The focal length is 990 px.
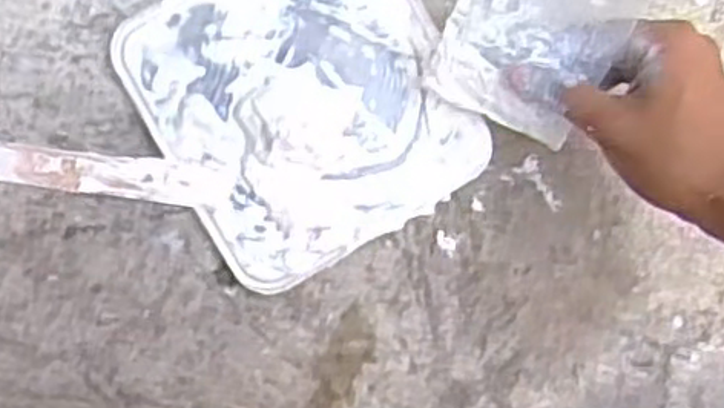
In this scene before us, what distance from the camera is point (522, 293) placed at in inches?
21.96

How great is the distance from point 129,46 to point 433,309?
0.214 metres

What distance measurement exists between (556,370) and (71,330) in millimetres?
266

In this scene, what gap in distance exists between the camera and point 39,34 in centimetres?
50.9

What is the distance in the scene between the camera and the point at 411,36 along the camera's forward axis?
0.540m

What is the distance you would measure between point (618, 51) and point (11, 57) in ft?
0.995

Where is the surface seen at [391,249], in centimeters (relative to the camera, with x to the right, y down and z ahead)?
(1.7, 2.5, 54.4)

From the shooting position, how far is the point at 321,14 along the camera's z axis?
52.8 centimetres

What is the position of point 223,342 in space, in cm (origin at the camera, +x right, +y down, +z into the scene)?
(-7.2, 7.2, 52.0)

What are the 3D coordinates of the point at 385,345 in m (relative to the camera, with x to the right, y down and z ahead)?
(0.013, 0.078, 0.542)

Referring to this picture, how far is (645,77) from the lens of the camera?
46.3 cm

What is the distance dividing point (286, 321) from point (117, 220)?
10.2cm

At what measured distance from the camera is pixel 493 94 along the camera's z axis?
516mm

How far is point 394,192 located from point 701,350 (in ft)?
0.733

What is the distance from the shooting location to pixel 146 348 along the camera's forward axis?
0.514 meters

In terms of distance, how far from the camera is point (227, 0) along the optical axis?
52.1 cm

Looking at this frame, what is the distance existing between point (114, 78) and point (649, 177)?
0.893ft

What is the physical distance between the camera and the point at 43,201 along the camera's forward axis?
506 millimetres
